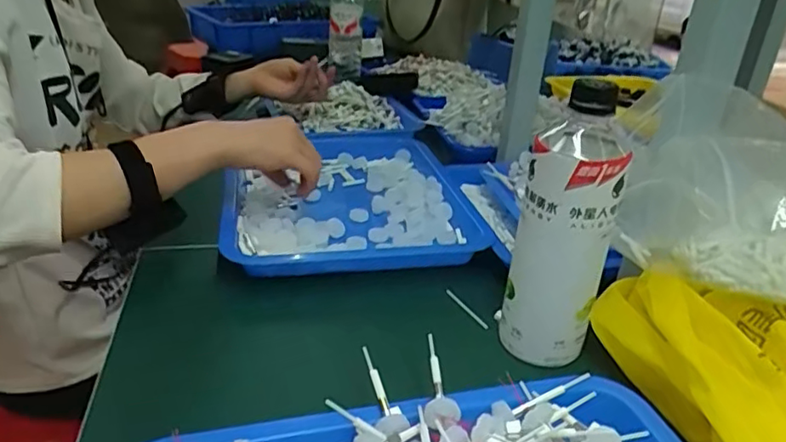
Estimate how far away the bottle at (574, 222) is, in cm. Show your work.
Edge pixels: (603, 80), (528, 364)
Physical size ≈ 21.7 cm
Size in the image = √((603 − 528)² + (364 − 80)²) = 294 px
Focal length ≈ 590 px
Depth = focal length × physical size / size in the image = 590 × 21.7 / 294 = 43.5 cm
